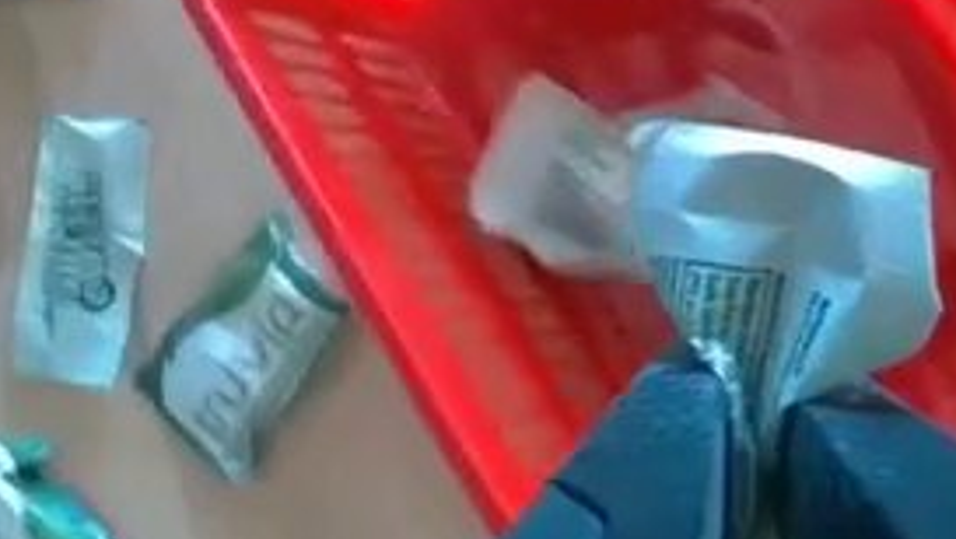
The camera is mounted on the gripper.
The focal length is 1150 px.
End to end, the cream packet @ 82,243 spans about 62 mm.
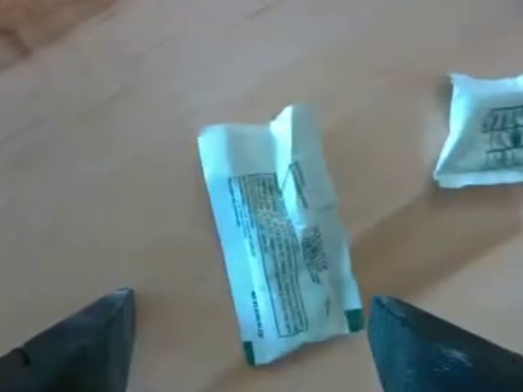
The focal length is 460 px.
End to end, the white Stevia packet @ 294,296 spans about 55 mm.
